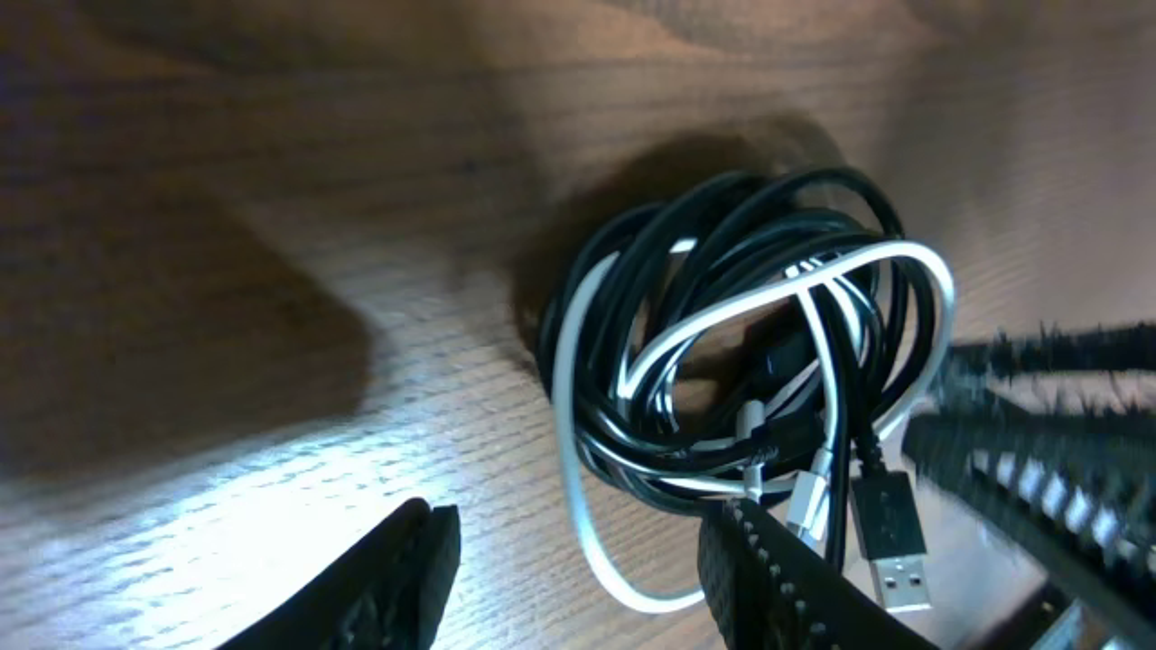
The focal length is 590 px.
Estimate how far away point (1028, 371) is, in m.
0.16
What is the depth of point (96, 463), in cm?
8.8
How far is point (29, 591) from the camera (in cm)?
8.8
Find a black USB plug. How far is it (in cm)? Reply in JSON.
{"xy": [885, 511], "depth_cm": 13.4}
